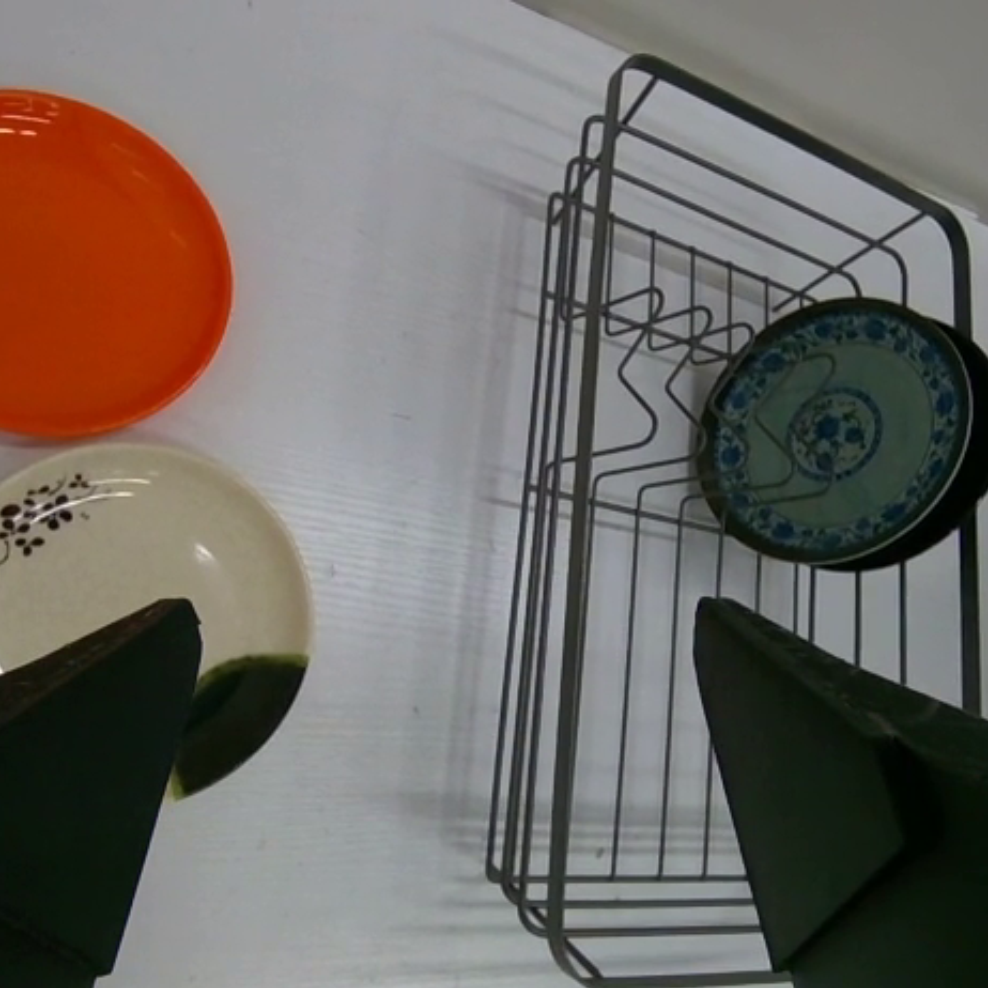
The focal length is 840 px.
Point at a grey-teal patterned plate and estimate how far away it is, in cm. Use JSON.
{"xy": [839, 418], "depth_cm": 45.8}
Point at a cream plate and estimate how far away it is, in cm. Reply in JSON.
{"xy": [97, 533], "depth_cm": 35.6}
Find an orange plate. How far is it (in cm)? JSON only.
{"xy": [31, 257], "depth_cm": 35.9}
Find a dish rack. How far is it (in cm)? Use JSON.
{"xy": [706, 219], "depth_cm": 54.4}
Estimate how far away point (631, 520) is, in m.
0.485
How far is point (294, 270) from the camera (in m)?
0.415
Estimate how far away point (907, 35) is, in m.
0.514
